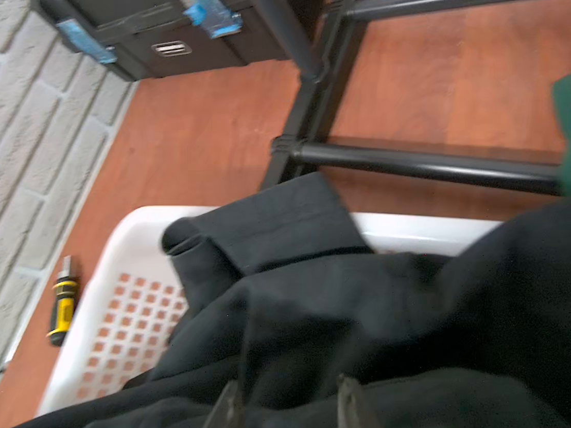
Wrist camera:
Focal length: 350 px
Input: Camera distance of pixel x=308, y=243?
Output: Relative to the camera, pixel x=308, y=243 sits at a depth of 19.9cm.
Input: What is the Euclidean distance between pixel x=475, y=30 and pixel x=434, y=102?
Output: Going straight from pixel x=475, y=30 to pixel x=434, y=102 covers 7.5cm.
Input: Distance, pixel x=387, y=143 to pixel x=213, y=262?
Output: Taking depth into account, pixel x=387, y=143 and pixel x=213, y=262 are 18.2cm apart.
